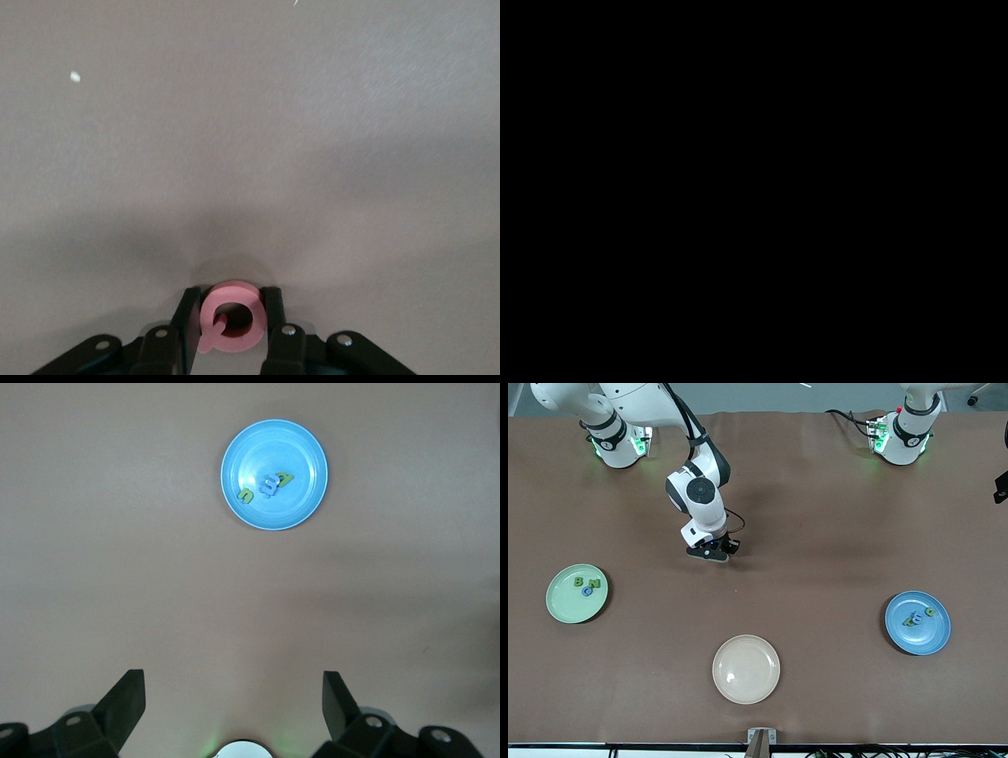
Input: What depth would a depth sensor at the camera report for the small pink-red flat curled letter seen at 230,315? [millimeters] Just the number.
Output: 155
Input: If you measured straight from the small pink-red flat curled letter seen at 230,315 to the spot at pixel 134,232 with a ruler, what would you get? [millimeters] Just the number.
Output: 62
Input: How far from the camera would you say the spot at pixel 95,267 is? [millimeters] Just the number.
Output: 160
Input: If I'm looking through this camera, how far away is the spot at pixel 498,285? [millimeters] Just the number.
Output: 152
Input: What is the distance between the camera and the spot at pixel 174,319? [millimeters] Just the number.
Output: 128
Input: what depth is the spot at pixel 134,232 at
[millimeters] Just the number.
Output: 158
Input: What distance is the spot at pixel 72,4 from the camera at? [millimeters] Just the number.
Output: 151
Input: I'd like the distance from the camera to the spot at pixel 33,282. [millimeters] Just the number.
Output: 162
